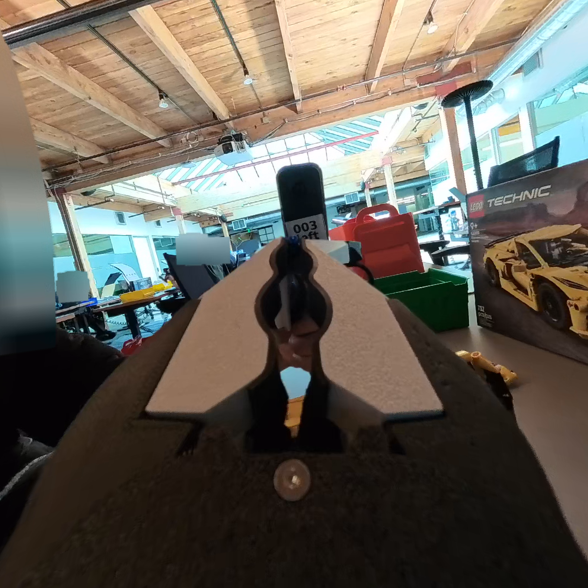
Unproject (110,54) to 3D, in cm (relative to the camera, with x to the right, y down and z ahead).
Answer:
(-205.1, -269.1, 318.9)

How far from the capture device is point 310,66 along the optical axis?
4185 mm

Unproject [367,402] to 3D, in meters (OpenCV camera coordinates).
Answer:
(0.016, 0.023, 0.067)

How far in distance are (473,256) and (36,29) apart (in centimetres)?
351.1

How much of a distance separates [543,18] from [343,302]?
16.782 ft

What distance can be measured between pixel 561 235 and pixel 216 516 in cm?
51.5

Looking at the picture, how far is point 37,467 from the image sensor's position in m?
0.33

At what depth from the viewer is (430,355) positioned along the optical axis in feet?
0.25

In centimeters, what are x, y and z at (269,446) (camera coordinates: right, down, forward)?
(-2.1, 13.4, 27.9)

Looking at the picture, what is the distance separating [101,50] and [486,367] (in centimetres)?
455.1

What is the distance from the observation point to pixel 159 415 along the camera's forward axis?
0.217 ft

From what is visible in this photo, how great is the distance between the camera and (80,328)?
4.17 meters

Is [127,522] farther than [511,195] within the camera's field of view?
No

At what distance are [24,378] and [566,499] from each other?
0.53 meters

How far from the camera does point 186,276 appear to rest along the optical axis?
1292mm

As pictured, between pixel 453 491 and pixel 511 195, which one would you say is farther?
pixel 511 195

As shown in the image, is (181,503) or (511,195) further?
(511,195)

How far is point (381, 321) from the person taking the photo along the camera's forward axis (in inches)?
3.44

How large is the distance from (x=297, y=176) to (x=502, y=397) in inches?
9.70

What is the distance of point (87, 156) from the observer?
4782 mm

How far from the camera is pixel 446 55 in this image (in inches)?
174.93
